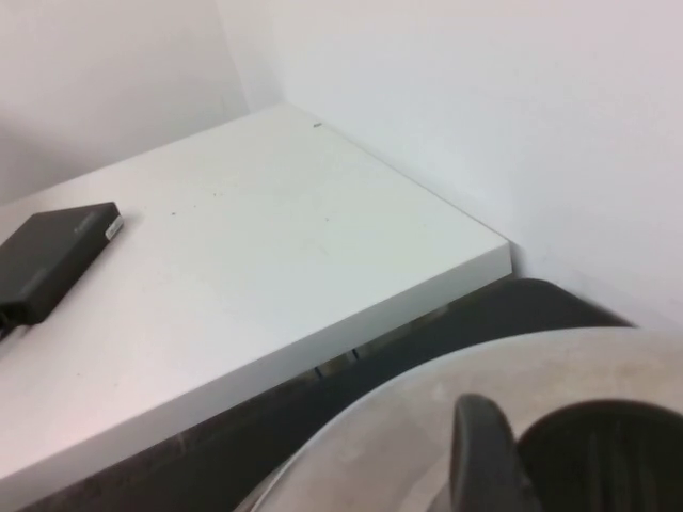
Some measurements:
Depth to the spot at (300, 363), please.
464 mm
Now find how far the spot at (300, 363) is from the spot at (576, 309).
194 mm
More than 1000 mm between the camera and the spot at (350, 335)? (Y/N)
N
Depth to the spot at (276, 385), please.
462 mm
